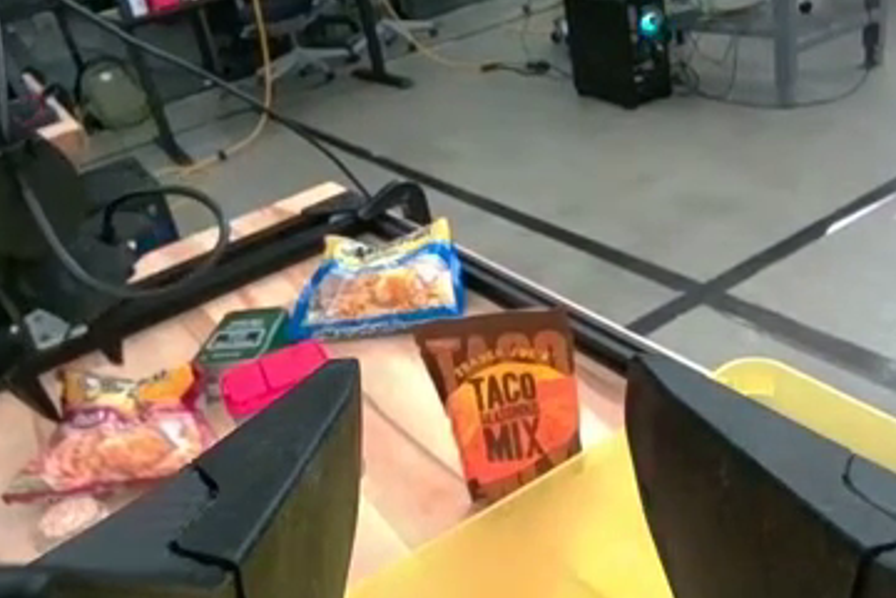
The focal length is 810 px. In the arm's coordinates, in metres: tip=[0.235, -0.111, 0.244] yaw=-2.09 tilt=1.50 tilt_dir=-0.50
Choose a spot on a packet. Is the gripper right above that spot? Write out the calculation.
Packet: at (501, 367)
Where the gripper would land: below the picture
Offset right in the picture ≈ -0.015 m
Offset up in the picture ≈ 0.263 m
Picture right, in the arm's axes = (cos(yaw), sin(yaw)) = (cos(-2.09), sin(-2.09)) = (-0.496, -0.868)
Picture up, in the arm's axes = (-sin(yaw), cos(yaw)) = (0.868, -0.496)
Move = offset right × picture right + offset up × picture up = -0.015 × (-0.496, -0.868) + 0.263 × (0.868, -0.496) = (0.236, -0.117) m
Target = tip + move = (0.235, -0.111) + (0.236, -0.117) = (0.471, -0.228) m
Length of the move = √(0.236² + (-0.117)²) = 0.263 m
Lined up (within 0.02 m)? 0.263 ≥ 0.02, so no
